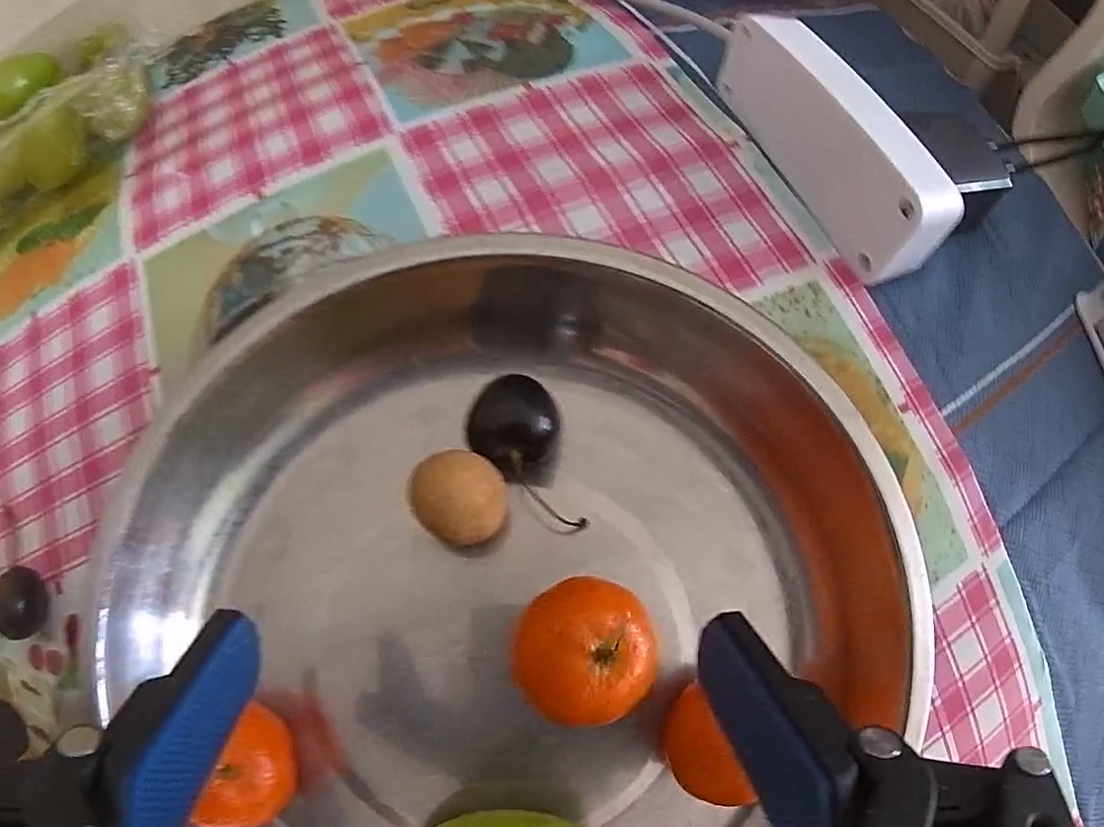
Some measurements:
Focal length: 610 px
> For my lab report, what is the width of the small round tan fruit at (458, 497)? Round it. Spell it out.
three centimetres
> What is the Euclidean distance between the wide shiny metal bowl at (727, 475) and the small round tan fruit at (458, 497)? Round it. Spell it out.
eight centimetres
